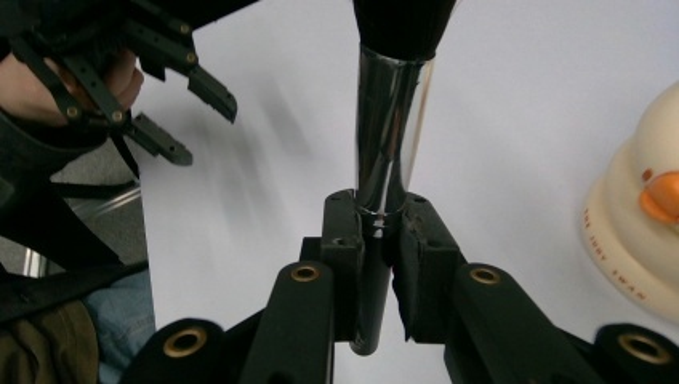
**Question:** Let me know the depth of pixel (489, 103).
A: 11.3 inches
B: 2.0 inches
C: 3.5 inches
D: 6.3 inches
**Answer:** A

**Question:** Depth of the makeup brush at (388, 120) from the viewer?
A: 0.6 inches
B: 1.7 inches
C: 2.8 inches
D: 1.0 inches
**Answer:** C

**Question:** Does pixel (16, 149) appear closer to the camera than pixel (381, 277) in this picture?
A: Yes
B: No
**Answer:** B

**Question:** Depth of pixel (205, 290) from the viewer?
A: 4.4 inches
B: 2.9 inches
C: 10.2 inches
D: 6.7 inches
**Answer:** C

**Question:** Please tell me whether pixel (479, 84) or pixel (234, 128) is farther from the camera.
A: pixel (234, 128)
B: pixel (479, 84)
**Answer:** A

